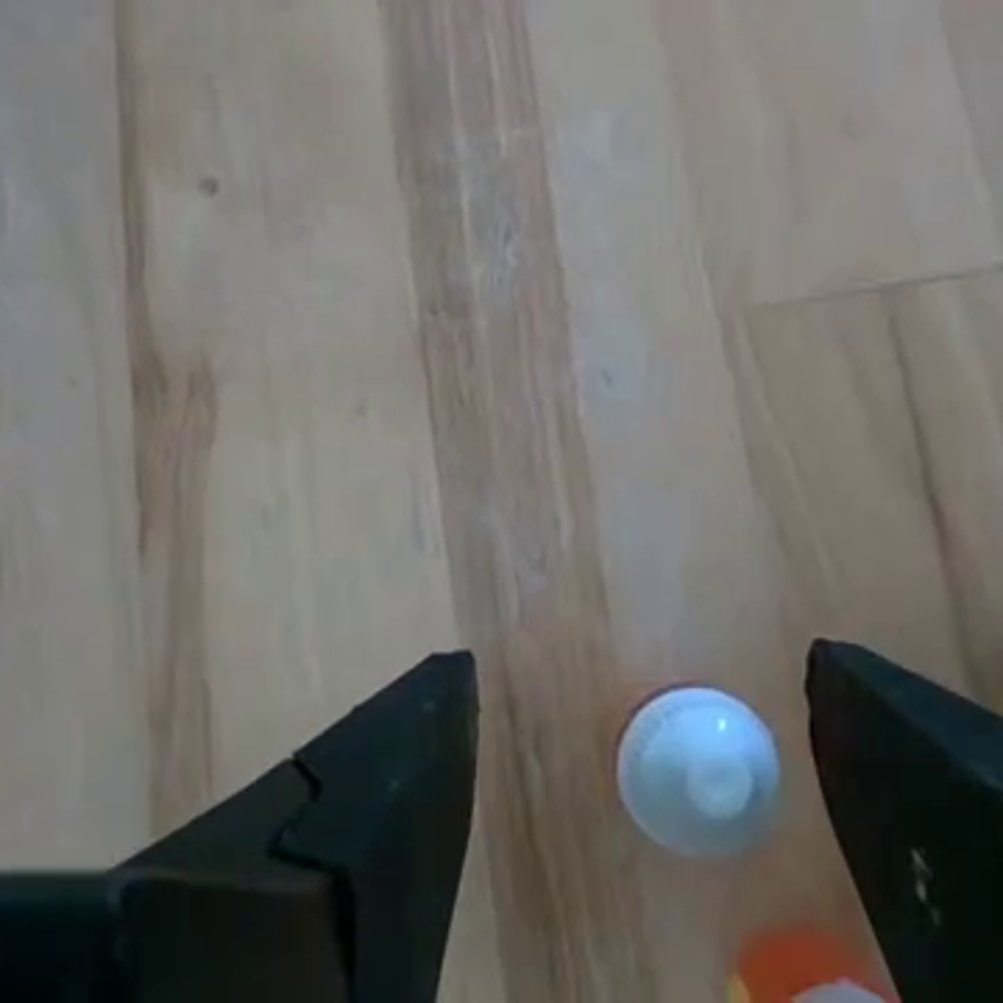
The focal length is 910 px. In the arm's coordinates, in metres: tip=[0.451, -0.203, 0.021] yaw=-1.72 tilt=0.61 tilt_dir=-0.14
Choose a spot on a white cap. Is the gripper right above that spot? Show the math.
White cap: at (700, 764)
Where the gripper would land: (625, 683)
Gap right in the image ≈ 0.005 m
Gap up in the image ≈ -0.010 m
Image right, in the arm's axes = (cos(yaw), sin(yaw)) = (cos(-1.72), sin(-1.72)) = (-0.149, -0.989)
Image up, in the arm's axes = (-sin(yaw), cos(yaw)) = (0.989, -0.149)
Move = gap right * image right + gap up * image up = 0.005 * (-0.149, -0.989) + (-0.010) * (0.989, -0.149) = (-0.011, -0.003) m
Goal = tip + move = (0.451, -0.203) + (-0.011, -0.003) = (0.440, -0.206) m
Distance to move = sqrt((-0.011)^2 + (-0.003)^2) = 0.011 m
Lined up (within 0.02 m)? 0.011 < 0.02, so yes
